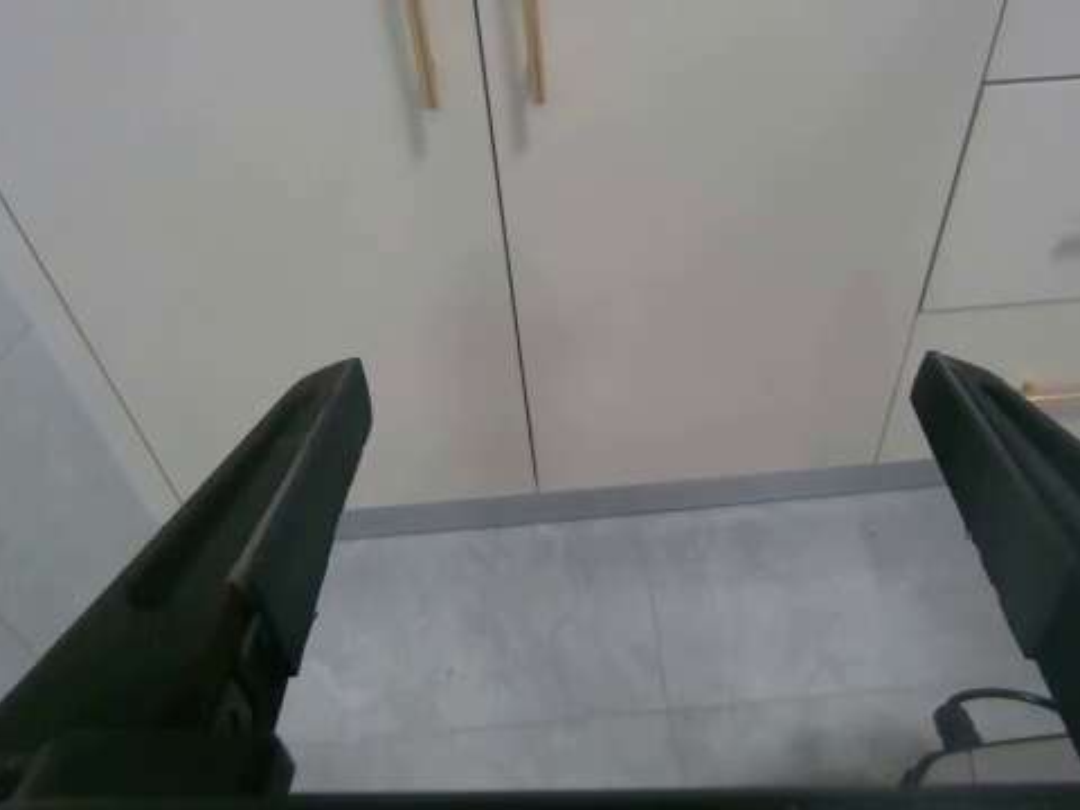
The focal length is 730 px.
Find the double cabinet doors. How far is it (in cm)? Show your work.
Location: (732, 203)
Edges: (37, 253), (930, 253)
Size in the image = 930 - 37 = 893 px
Real size ≈ 81.1 cm
Depth = focal length · real size / size in the image = 730 · 81.1 / 893 = 66.3 cm
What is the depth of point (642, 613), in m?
0.87
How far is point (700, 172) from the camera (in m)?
0.63
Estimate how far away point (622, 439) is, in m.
0.83
